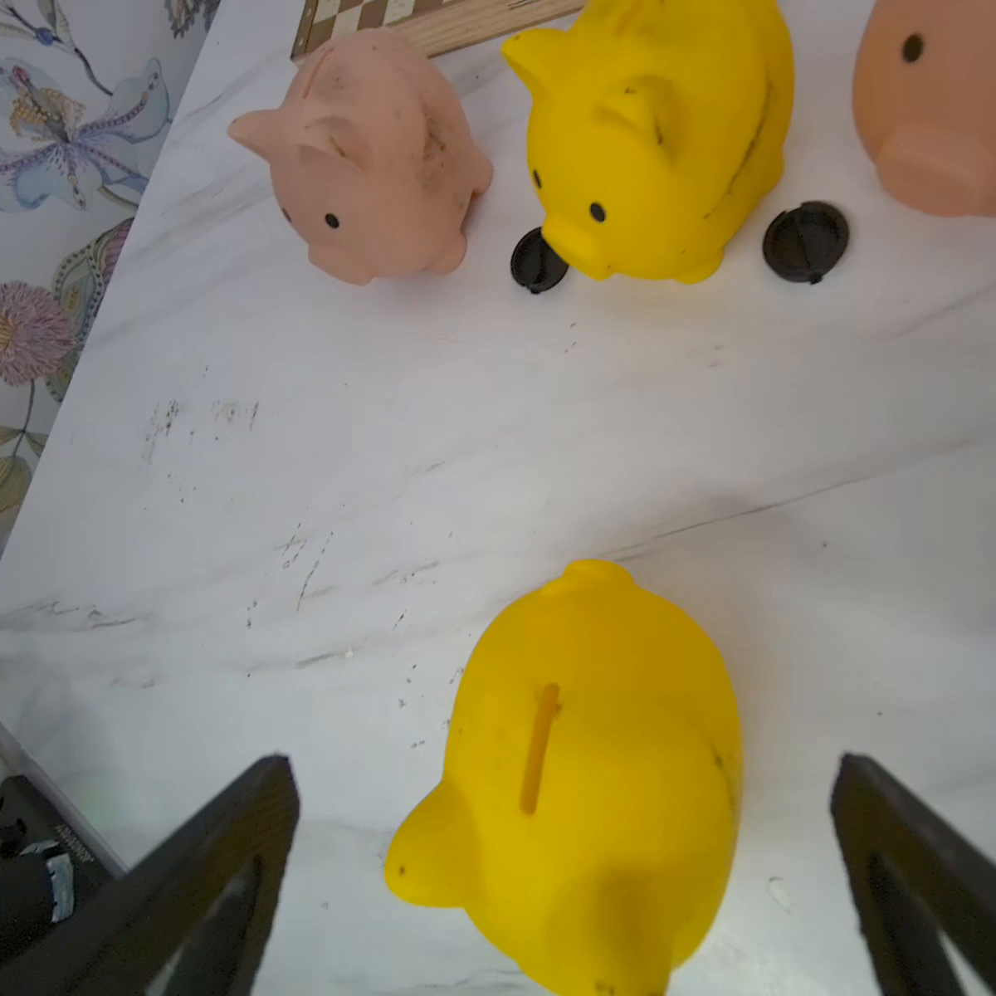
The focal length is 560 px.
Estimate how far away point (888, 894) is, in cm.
8.3
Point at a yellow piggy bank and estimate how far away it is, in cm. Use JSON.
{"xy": [663, 85], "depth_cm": 18.7}
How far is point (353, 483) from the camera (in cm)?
34.3
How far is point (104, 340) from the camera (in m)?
0.51
